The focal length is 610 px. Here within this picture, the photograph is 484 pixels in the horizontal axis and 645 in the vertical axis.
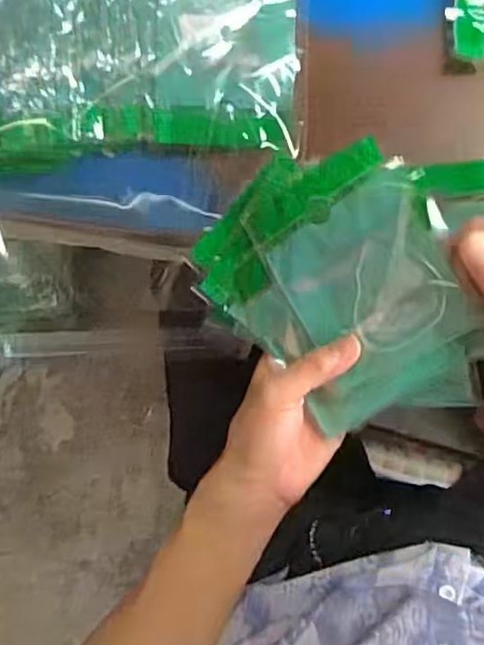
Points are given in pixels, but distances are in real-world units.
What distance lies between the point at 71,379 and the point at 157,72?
0.92 metres

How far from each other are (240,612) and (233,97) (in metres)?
0.41

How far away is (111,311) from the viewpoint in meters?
1.21

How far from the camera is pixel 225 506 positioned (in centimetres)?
39.2

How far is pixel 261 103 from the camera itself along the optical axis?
42.9 cm

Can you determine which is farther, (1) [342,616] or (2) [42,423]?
(2) [42,423]

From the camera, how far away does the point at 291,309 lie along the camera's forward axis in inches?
15.83

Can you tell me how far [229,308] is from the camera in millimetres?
432

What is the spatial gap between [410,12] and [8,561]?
1.24 metres

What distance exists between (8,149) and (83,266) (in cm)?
74.2

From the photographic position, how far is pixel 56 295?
1.19 m

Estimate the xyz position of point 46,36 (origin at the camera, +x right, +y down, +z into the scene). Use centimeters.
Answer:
(-14.5, -21.6, 45.2)

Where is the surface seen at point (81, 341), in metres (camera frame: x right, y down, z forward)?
(-0.318, 0.031, 1.236)

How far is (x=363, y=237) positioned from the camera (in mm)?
369

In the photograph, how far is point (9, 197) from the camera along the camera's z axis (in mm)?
464

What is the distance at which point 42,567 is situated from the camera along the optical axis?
1261mm

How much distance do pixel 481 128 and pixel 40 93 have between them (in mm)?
320

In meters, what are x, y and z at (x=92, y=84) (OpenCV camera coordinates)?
(-0.109, -0.177, 0.445)

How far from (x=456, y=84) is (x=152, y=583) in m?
0.39

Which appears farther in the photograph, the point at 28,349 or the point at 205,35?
the point at 28,349
